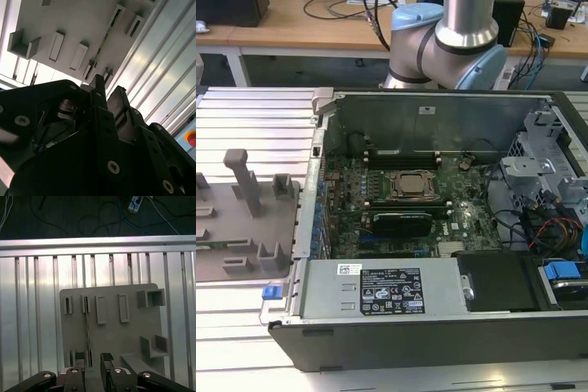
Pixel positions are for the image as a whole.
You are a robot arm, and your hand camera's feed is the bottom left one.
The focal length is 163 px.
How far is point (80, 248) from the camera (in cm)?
34.4
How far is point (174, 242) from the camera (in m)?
0.35
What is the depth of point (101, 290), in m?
0.33
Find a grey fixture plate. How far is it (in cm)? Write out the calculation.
Location: (132, 335)
Endpoints: (62, 337), (161, 330)
Span in the image = √((161 - 62)² + (337 - 330)²) = 99 px
Actual span ≈ 20.5 cm
Distance from the camera = focal length · actual span / span in the image = 163 · 20.5 / 99 = 33.8 cm
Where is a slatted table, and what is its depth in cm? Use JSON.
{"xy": [5, 326], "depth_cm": 33.1}
